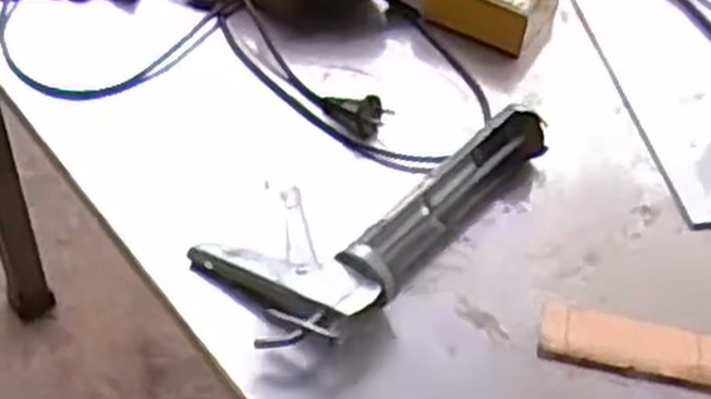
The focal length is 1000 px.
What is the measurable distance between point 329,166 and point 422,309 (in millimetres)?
165

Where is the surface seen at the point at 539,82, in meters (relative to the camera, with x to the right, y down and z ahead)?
(0.178, -0.114, 0.969)

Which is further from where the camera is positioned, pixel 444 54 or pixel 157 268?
pixel 444 54

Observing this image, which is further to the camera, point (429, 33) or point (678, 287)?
point (429, 33)

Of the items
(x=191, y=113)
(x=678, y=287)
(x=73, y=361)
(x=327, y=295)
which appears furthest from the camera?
(x=73, y=361)

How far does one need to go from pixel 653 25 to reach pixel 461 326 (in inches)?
17.77

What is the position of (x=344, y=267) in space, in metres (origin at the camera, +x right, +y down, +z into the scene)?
(-0.008, 0.051, 0.747)

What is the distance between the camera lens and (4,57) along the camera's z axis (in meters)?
0.919

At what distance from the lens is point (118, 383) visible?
1.562m

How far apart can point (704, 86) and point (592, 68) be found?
0.109m

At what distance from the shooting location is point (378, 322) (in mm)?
765

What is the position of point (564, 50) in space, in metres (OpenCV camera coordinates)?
(0.209, -0.148, 0.997)

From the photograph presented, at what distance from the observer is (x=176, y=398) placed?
1562mm

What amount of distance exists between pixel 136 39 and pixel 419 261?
15.08 inches

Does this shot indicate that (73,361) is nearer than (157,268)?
No

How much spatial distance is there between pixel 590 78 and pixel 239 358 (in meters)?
0.457

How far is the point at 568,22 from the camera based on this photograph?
3.330 ft

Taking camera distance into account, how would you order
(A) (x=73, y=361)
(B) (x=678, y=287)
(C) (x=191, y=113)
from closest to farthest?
(B) (x=678, y=287), (C) (x=191, y=113), (A) (x=73, y=361)

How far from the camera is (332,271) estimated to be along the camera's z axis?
747 millimetres

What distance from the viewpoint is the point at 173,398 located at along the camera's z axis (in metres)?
1.561

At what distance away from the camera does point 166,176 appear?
2.787 ft

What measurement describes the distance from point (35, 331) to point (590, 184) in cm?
105.0

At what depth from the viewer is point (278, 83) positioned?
0.922 metres
